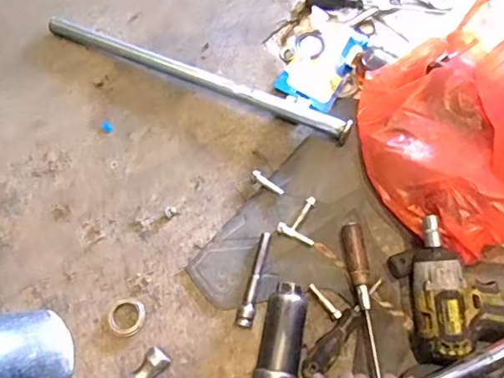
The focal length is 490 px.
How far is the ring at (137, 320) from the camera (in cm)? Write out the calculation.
Opposite edges: (126, 298), (126, 337)
True size: about 5.1 cm
Apparent size = 337 - 298 = 39 px
Distance from the camera = focal length * true size / apparent size = 490 * 5.1 / 39 = 64.1 cm
